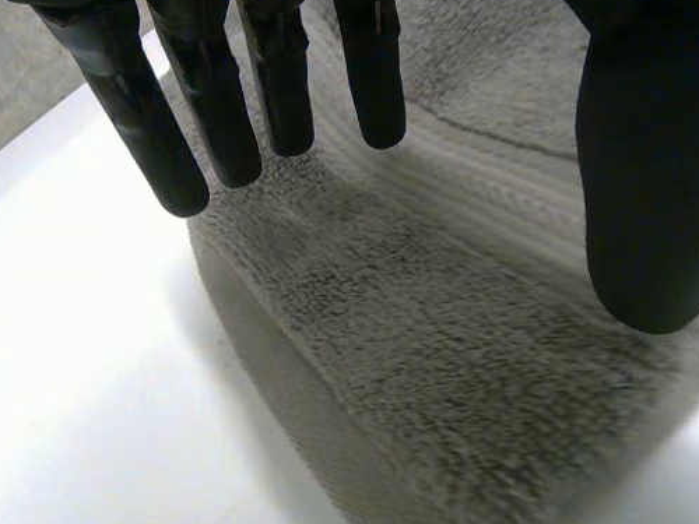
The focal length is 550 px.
the spot at (x=13, y=259) camera distance (centimetres) ... 30.9
distance between the spot at (x=13, y=259) and the spot at (x=431, y=133) (centimetres) ... 25.1
spatial distance the spot at (x=30, y=81) to the spot at (x=18, y=421) (centimetres) ... 45.9
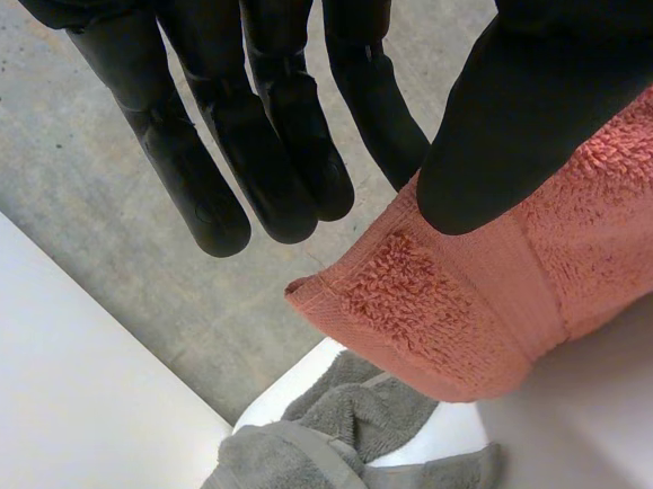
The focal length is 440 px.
the spot at (x=96, y=252) camera distance (centimetres) ... 65.8
distance between the spot at (x=190, y=329) and the spot at (x=37, y=389) (centimetres) ... 23.7
spatial distance the spot at (x=596, y=411) to the spot at (x=109, y=174) (centimetres) ... 64.0
